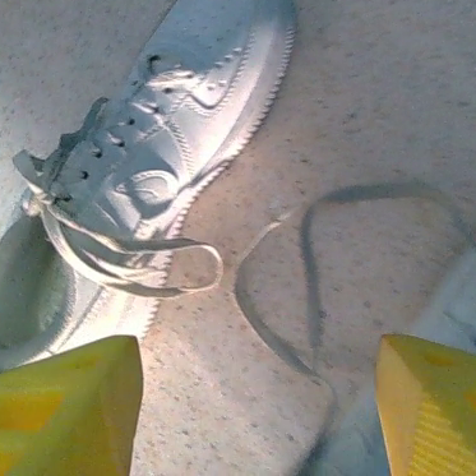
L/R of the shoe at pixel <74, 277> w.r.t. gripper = Left
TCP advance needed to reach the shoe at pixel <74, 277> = 13.8 centimetres
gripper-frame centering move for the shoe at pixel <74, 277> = 9.2 centimetres left; 8.8 centimetres down
